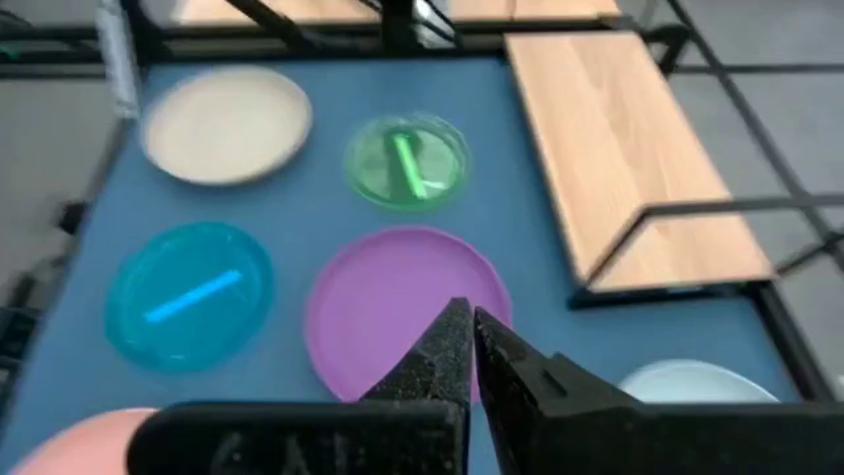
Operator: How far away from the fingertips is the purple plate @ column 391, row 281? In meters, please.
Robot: Approx. 0.335m.
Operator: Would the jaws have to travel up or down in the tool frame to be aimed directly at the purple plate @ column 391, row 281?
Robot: Down.
